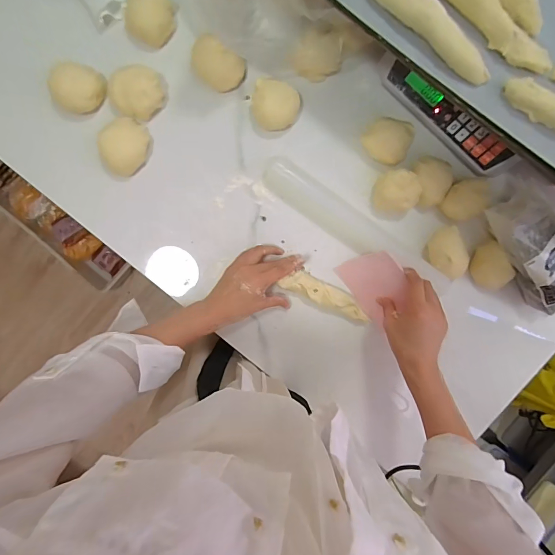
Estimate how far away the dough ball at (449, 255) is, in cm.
53.0
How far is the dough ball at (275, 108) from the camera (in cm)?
50.5
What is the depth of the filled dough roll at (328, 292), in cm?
53.4
